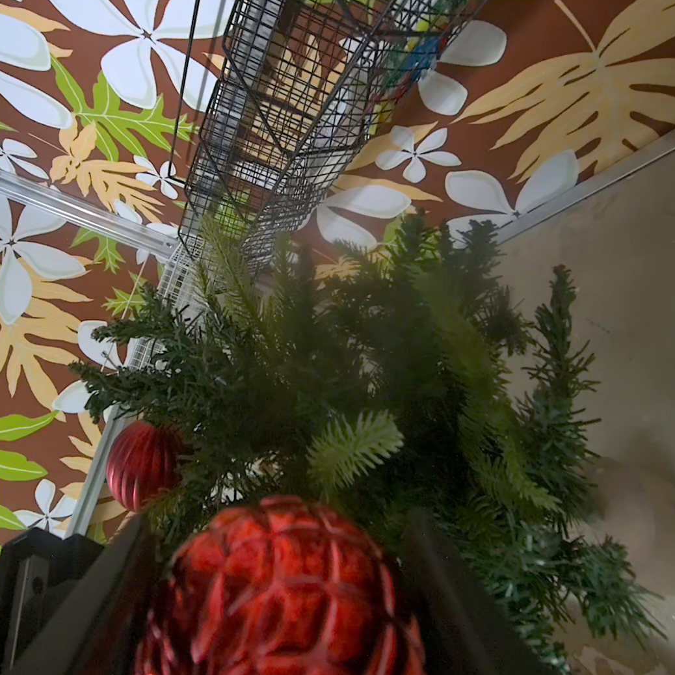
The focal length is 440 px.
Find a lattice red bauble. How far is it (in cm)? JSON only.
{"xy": [277, 603], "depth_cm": 7.1}
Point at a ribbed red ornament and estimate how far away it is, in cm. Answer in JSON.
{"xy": [143, 471], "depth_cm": 27.3}
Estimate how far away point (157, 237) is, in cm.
90.5
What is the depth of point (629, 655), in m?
0.307
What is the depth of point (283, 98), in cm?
50.0
